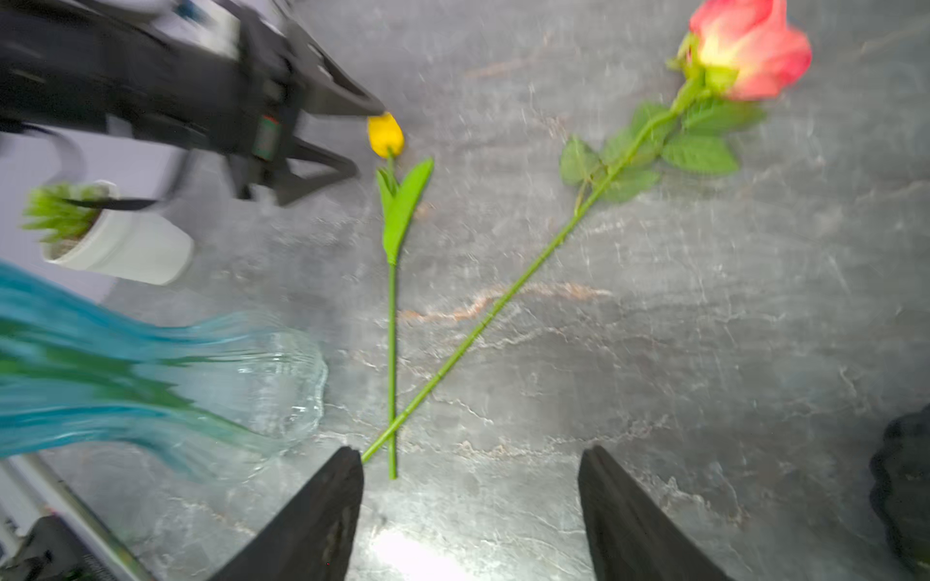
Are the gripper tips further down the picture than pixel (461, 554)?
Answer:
no
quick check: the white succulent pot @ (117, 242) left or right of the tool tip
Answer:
left
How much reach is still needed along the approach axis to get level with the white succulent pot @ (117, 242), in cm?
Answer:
24.7
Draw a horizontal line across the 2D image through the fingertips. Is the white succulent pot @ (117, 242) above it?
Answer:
yes
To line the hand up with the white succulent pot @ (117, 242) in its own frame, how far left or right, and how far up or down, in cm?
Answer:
left 35.9, then down 2.6
